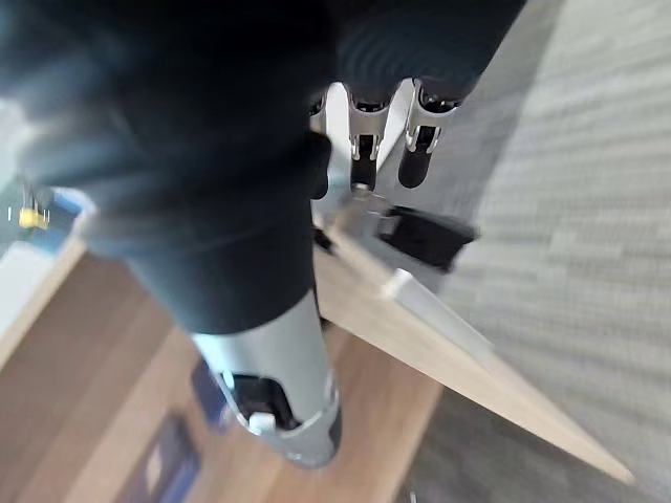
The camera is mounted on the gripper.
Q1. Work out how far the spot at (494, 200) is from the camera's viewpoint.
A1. 41.6 in

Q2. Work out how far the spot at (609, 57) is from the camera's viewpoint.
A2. 40.1 in

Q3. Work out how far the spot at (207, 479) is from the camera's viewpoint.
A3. 23.3 in

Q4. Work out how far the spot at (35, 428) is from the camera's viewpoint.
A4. 18.4 in

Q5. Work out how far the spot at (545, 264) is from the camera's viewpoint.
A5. 32.8 in

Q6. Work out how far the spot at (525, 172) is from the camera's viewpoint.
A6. 40.4 in

